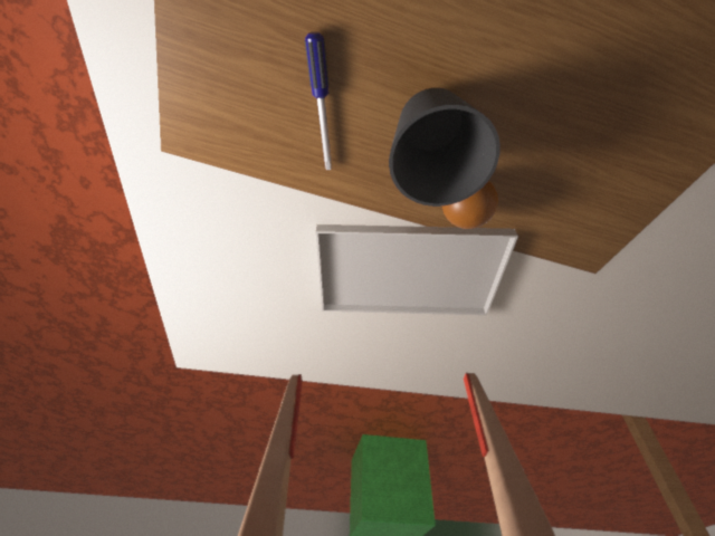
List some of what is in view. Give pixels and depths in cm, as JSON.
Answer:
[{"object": "cup", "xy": [441, 149], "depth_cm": 37.8}, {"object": "tray", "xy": [411, 268], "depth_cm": 49.7}, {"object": "ball", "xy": [474, 208], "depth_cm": 36.8}, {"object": "screwdriver", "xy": [320, 85], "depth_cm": 33.0}]

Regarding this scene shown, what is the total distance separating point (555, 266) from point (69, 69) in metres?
1.302

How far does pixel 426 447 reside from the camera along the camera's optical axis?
2635 millimetres

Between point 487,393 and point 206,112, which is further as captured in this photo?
point 487,393

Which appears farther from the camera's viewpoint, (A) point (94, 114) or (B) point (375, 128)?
(A) point (94, 114)

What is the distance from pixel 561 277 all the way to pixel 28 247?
1862 millimetres

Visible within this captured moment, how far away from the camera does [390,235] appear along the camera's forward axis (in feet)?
1.506

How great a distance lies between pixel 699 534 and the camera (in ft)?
4.345

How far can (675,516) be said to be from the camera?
54.60 inches

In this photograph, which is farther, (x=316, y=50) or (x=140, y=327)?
(x=140, y=327)

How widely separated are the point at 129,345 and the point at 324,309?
6.014 ft

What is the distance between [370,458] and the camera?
8.258ft

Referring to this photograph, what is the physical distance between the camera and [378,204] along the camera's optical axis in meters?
0.433

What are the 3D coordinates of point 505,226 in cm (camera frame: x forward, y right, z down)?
(45.0, 17.8, -5.0)

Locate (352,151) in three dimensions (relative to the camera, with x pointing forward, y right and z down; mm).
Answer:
(388, -5, -121)

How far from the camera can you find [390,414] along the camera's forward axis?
7.927 ft

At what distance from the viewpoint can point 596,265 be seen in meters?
0.490

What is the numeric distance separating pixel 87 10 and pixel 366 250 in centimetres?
34.6
